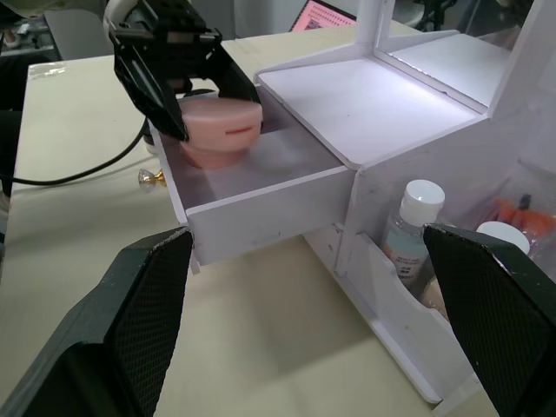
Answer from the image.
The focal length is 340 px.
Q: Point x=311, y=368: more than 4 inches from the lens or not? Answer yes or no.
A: yes
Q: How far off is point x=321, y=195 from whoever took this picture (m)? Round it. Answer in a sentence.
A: Point x=321, y=195 lies at roughly 0.21 metres from the camera.
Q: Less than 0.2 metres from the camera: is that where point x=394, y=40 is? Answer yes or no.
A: no
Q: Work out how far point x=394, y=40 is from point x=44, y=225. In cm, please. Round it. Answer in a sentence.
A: Point x=394, y=40 and point x=44, y=225 sit about 40 centimetres from each other.
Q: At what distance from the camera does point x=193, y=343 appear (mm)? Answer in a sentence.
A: In this image, the depth of point x=193, y=343 is roughly 244 millimetres.
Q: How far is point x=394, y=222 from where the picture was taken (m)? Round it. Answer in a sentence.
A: In this image, the depth of point x=394, y=222 is roughly 0.21 metres.
